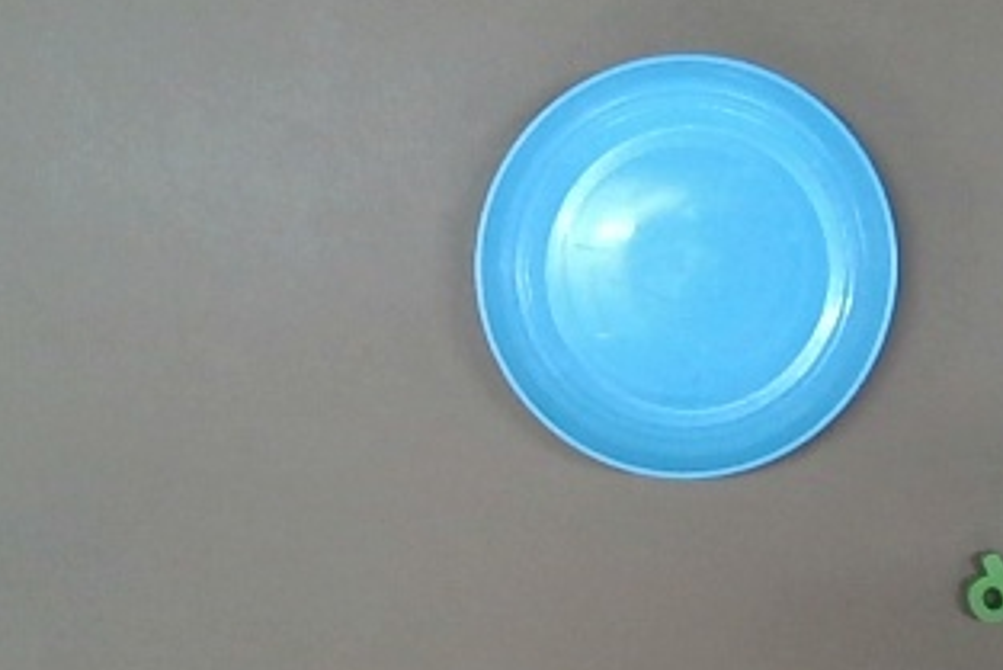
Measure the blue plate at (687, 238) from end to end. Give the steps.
Real size ~ 20.0 cm
Edge pixels: (687, 56), (687, 476)
Size in pixels = 476 - 56 = 420 px
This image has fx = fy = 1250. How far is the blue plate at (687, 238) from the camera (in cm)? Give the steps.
Depth = focal length * real size / size in pixels = 1250 * 20.0 / 420 = 59.5 cm
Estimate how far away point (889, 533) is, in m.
0.620
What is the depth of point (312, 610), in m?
0.636
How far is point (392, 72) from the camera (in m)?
0.607
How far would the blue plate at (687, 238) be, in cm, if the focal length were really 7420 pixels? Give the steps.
Depth = focal length * real size / size in pixels = 7420 * 20.0 / 420 = 353.3 cm
